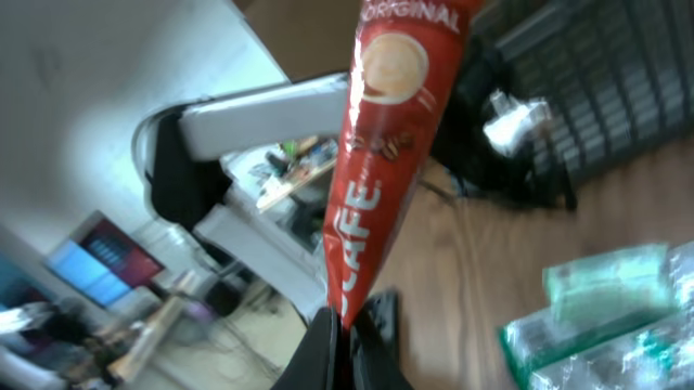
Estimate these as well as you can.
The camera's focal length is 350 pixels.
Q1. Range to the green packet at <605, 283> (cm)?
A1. 36.5

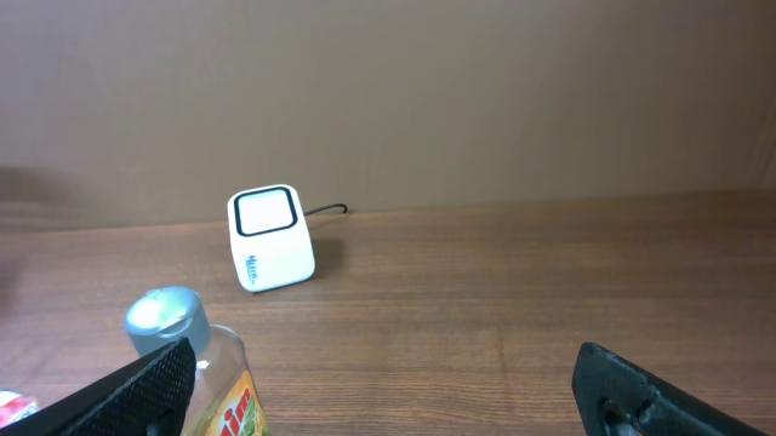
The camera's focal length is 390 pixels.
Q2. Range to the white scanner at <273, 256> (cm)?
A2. 44.9

